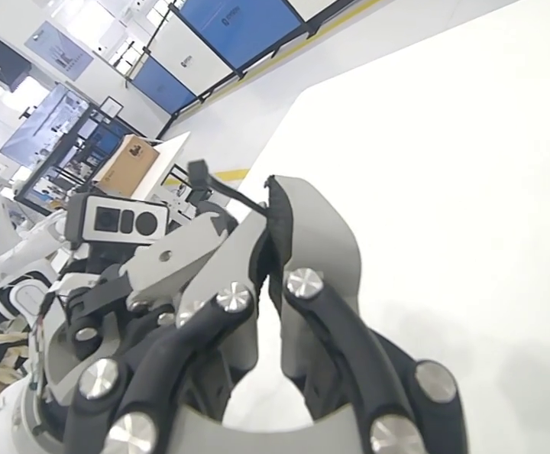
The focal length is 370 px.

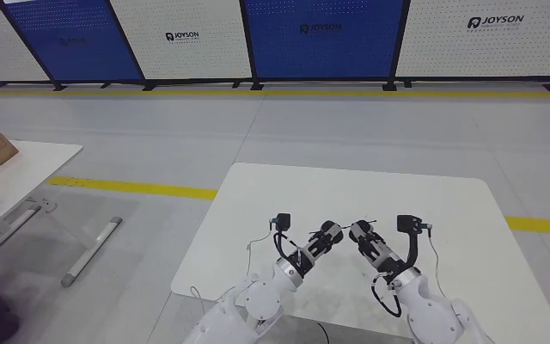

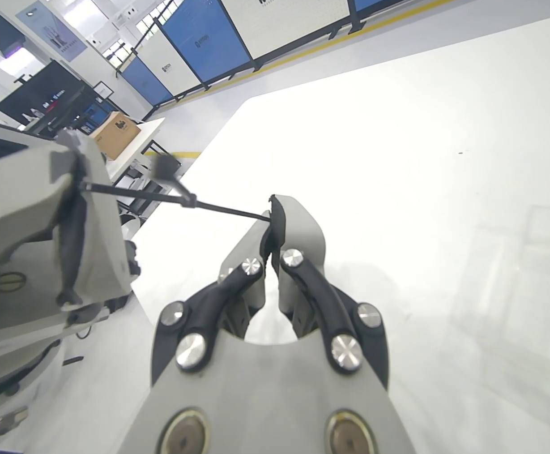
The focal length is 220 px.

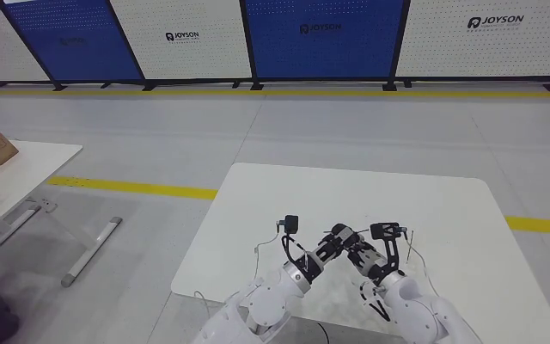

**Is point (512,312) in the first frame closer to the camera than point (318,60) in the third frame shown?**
Yes.

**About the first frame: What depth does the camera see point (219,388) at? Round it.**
9 centimetres.

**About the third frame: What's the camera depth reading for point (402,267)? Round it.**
19 centimetres.

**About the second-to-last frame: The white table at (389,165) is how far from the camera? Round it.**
24 centimetres.

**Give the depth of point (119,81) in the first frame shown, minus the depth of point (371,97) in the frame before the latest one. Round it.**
424 centimetres.

